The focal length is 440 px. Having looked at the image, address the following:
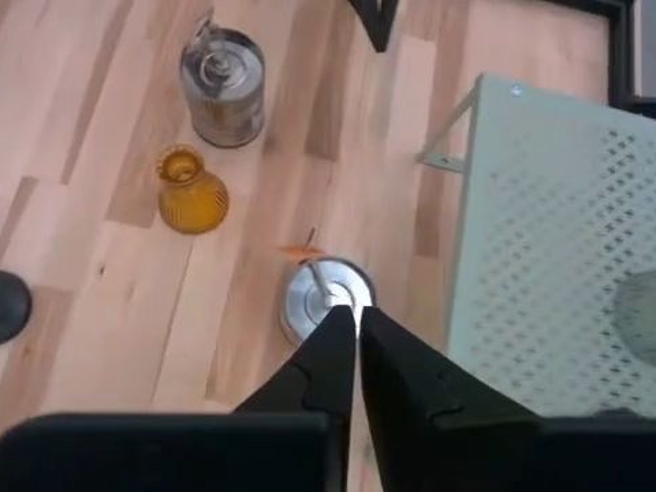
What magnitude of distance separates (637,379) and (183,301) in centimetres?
36.7

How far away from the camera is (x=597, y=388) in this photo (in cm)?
30.2

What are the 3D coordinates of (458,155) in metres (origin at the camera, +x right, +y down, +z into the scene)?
(0.146, -0.102, 0.507)

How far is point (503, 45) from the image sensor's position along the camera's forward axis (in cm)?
55.7

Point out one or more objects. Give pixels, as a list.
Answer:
- tin (327, 299)

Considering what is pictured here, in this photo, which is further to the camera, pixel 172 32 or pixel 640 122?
pixel 172 32

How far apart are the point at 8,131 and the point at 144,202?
15.3 cm

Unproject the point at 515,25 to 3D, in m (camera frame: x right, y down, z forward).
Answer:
(0.237, -0.278, 0.569)

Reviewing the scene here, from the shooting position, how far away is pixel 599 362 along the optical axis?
1.007 ft

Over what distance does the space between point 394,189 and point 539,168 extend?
169 mm

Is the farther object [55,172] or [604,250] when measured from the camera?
[55,172]

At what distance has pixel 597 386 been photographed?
0.30 m

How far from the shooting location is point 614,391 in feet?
0.99

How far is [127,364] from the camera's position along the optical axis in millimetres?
397

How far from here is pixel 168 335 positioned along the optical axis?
409 millimetres

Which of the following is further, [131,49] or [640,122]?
[131,49]

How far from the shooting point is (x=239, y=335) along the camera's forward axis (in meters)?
0.42

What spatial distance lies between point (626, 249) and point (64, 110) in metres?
0.52
